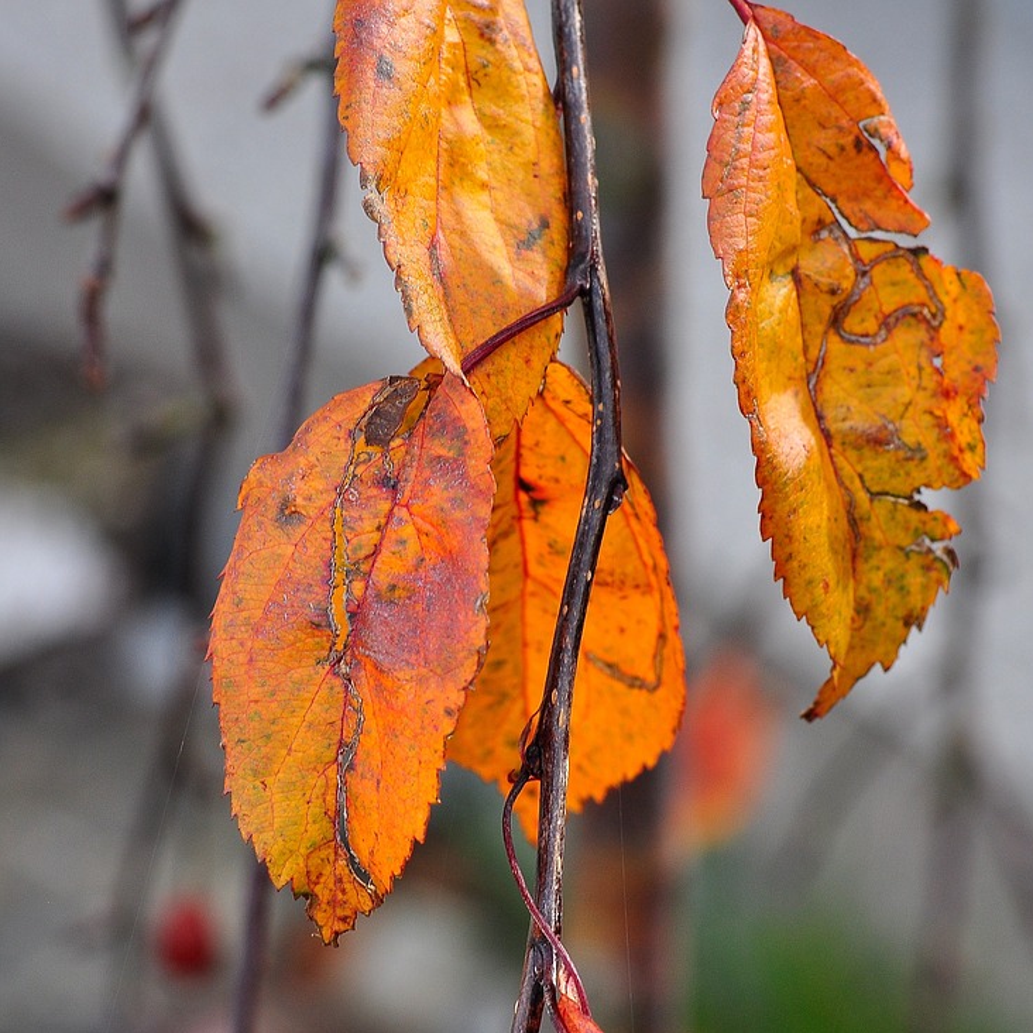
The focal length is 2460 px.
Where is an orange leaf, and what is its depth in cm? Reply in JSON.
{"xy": [350, 634], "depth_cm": 22.4}
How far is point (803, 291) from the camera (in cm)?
23.0
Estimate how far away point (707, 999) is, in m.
0.63
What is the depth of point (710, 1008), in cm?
62.8
